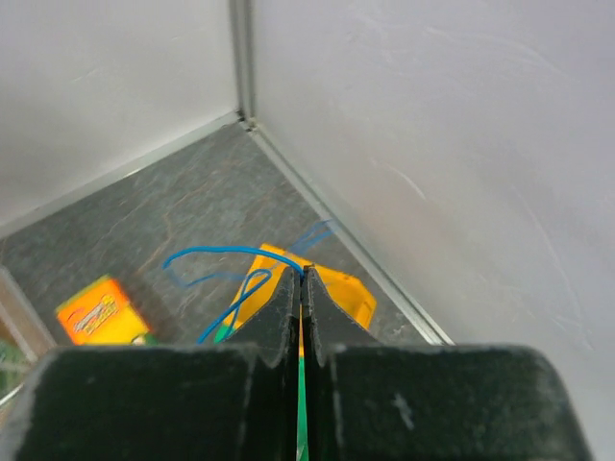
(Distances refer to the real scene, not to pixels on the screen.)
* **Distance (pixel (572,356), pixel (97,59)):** 27 inches
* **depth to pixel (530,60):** 11 inches
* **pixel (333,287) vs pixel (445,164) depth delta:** 4 inches
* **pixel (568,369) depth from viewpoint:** 17 inches
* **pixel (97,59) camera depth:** 19 inches
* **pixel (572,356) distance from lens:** 16 inches
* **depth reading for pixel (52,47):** 18 inches
